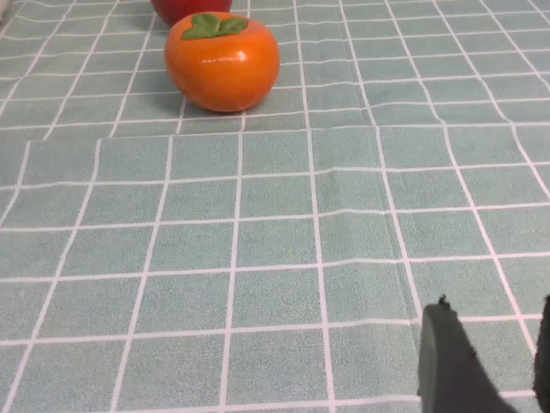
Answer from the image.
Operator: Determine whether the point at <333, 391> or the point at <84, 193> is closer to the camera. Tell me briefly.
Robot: The point at <333, 391> is closer.
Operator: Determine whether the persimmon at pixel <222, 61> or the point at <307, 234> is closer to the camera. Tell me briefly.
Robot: The point at <307, 234> is closer.
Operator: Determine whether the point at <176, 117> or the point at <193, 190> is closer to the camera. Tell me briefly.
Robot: The point at <193, 190> is closer.
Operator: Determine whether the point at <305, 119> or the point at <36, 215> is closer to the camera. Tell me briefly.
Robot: The point at <36, 215> is closer.
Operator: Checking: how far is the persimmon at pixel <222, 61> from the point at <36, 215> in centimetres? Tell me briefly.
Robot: approx 15.7 centimeters
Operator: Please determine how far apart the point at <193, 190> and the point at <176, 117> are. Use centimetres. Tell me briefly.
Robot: 8.9 centimeters or so.
